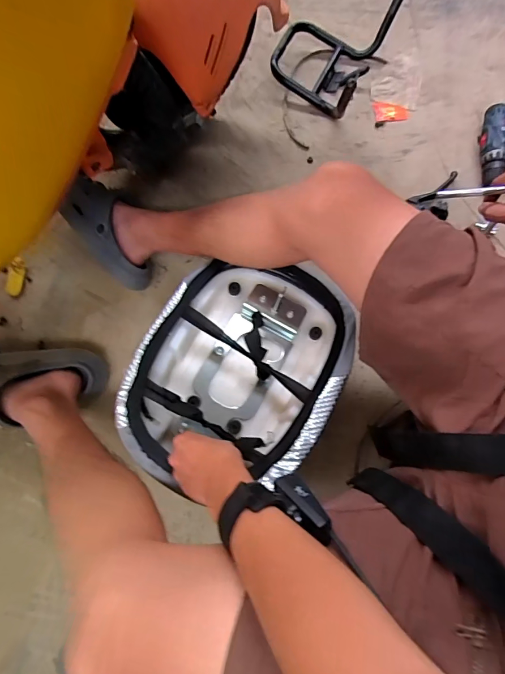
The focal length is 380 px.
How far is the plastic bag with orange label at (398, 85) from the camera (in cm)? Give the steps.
Edges: (395, 56), (395, 122)
Real size: about 14.4 cm
Size in pixels = 122 - 56 = 66 px
Distance = focal length * real size / size in pixels = 380 * 14.4 / 66 = 82.9 cm
